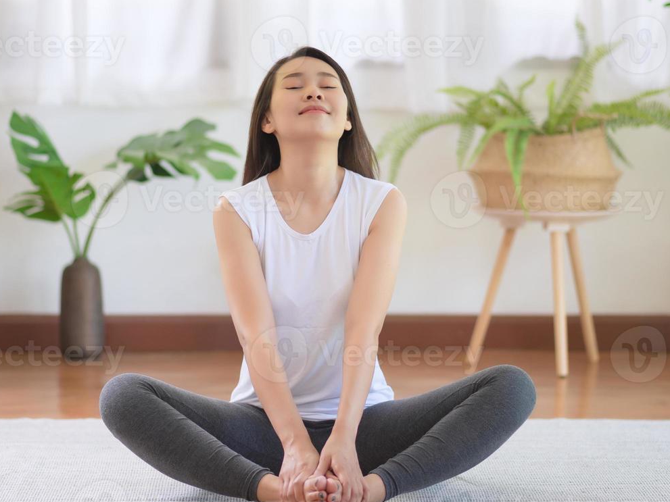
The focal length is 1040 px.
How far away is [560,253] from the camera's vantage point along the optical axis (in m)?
2.63

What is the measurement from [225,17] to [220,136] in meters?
0.33

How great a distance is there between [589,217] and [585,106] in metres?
0.37

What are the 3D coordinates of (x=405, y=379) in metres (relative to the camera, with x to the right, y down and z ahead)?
(0.18, 0.32, 2.62)

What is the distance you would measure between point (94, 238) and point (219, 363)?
53cm

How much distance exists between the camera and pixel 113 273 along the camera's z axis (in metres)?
2.98

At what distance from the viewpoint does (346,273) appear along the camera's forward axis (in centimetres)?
171

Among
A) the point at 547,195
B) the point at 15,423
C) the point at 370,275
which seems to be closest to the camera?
the point at 370,275

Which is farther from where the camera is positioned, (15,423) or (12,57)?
(12,57)

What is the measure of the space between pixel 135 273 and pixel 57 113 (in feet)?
1.65

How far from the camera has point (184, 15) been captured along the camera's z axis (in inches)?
113

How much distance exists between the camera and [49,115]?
115 inches

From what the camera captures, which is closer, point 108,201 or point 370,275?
point 370,275

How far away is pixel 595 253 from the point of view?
298 centimetres

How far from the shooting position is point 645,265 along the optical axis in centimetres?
298

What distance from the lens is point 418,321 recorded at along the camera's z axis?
116 inches

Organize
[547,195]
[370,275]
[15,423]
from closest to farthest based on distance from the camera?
[370,275] → [15,423] → [547,195]

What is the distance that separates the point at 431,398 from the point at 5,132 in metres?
1.73

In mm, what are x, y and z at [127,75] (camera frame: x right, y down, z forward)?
(-576, -487, 2870)

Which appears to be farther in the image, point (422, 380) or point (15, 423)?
point (422, 380)

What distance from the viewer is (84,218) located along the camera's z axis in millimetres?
2941

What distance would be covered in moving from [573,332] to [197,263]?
109cm

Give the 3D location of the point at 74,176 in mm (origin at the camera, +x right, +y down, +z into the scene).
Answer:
(-662, -189, 2632)
